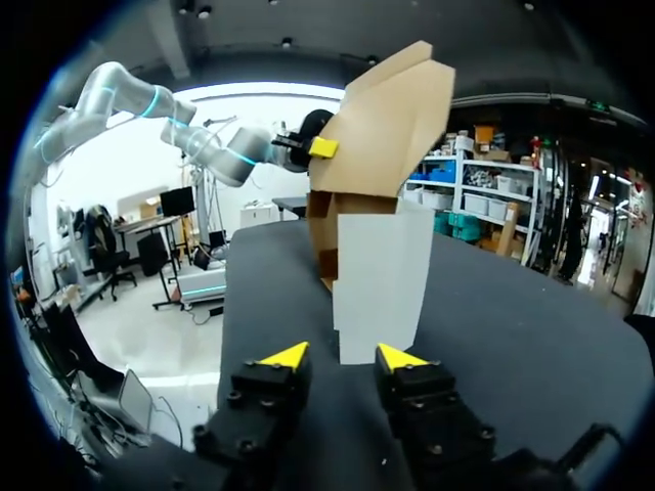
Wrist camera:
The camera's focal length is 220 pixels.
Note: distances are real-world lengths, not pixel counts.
distance from the spot at pixel (506, 223) to the spot at pixel (296, 309): 2556 mm
farther one between the spot at pixel (317, 167) and the spot at pixel (510, 238): The spot at pixel (510, 238)
farther from viewpoint the spot at pixel (396, 218) vs the spot at pixel (444, 310): The spot at pixel (444, 310)
